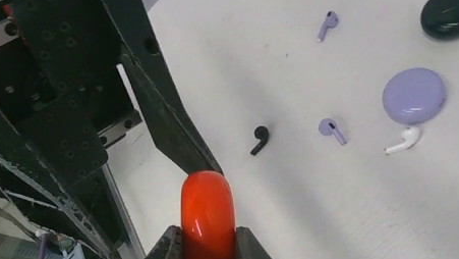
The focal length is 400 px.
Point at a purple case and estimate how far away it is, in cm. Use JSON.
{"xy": [413, 95], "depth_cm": 33.1}
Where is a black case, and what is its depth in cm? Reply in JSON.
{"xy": [453, 11], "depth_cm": 33.7}
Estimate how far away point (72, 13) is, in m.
0.195
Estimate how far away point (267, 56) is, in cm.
46.4
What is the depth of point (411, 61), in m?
0.362
